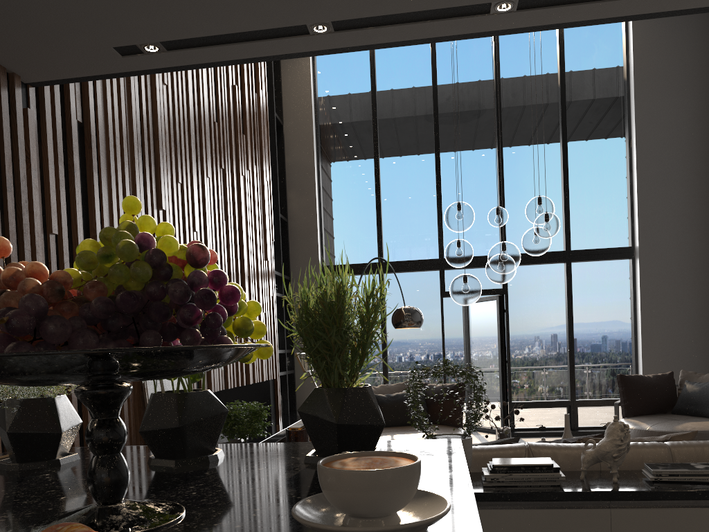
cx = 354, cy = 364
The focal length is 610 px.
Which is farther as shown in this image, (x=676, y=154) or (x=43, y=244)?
(x=676, y=154)

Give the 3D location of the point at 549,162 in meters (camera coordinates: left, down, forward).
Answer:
(-2.69, -2.79, 8.35)

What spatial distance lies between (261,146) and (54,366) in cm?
674

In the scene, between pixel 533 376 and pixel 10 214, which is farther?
pixel 533 376

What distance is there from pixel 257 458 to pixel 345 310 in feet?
0.99

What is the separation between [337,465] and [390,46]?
8.44 ft

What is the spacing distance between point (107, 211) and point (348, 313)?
122 inches

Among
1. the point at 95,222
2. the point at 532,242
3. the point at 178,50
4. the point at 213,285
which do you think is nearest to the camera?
the point at 213,285

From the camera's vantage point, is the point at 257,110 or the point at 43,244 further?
the point at 257,110

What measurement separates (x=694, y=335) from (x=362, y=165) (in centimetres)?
505

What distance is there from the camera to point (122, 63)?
2.72 m

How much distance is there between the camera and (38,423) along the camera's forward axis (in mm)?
1011

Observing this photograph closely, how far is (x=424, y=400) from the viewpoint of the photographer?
6953 millimetres

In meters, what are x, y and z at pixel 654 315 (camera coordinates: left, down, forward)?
(-3.95, -0.65, 7.98)

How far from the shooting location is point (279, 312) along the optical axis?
8173 millimetres

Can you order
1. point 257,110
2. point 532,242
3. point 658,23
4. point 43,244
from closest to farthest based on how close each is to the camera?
point 43,244 → point 532,242 → point 257,110 → point 658,23

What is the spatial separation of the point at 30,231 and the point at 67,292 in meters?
2.56

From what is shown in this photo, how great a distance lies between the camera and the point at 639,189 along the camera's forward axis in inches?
313

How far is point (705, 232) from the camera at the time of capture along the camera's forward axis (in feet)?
25.8

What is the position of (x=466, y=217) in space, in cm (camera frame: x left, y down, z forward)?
(-87, -114, 470)

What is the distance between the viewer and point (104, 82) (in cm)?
355

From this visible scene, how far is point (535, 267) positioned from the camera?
843cm

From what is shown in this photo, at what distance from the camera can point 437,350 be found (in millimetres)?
8651
